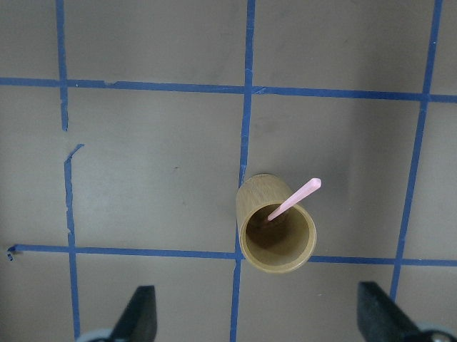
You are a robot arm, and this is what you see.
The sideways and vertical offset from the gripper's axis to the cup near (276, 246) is 4.4 cm to the right and 5.6 cm down.
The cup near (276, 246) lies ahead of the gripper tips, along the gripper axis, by 24.0 cm.
